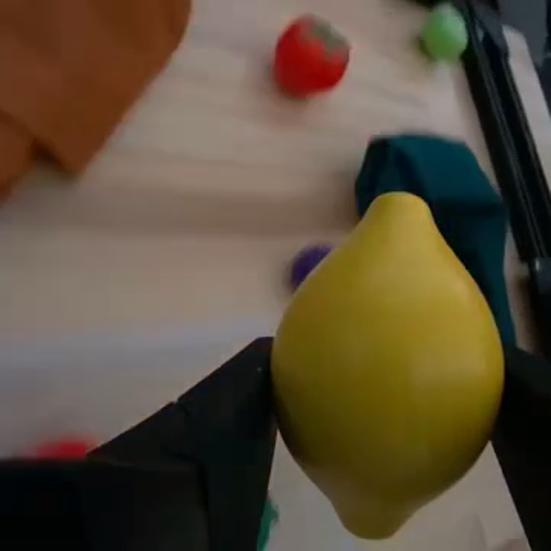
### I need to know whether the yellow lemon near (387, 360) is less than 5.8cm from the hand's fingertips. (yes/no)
yes

